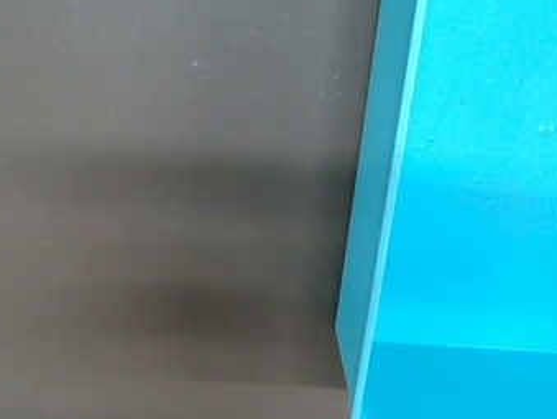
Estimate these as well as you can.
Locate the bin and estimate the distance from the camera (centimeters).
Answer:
(541,125), 41.1 cm
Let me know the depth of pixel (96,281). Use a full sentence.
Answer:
Pixel (96,281) has a depth from the camera of 40.8 cm.
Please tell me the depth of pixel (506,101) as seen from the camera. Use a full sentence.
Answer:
The distance between the lens and pixel (506,101) is 40.5 cm.
